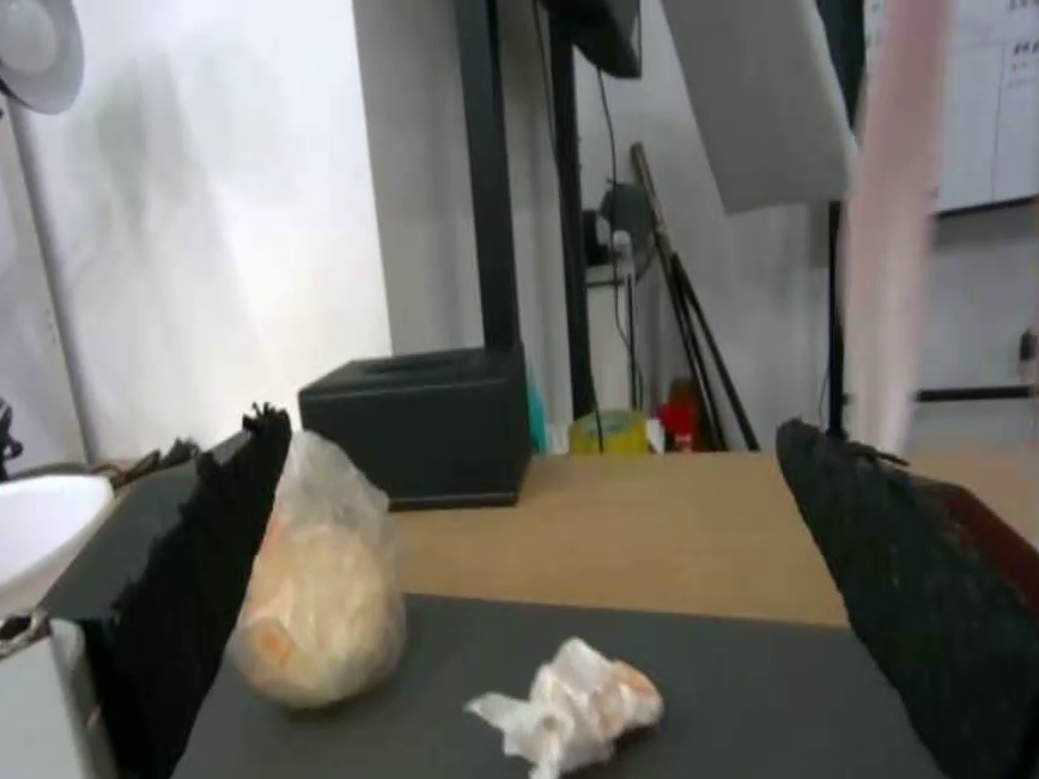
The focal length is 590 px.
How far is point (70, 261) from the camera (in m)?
0.84
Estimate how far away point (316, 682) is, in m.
0.29
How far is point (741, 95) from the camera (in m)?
1.45
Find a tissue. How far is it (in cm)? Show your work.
Location: (570, 708)
Edges: (503, 752), (636, 669)
Size in the image = sqrt((636 - 503)^2 + (752 - 669)^2) = 157 px
Actual size ≈ 7.3 cm
Depth = focal length * actual size / size in the image = 590 * 7.3 / 157 = 27.4 cm
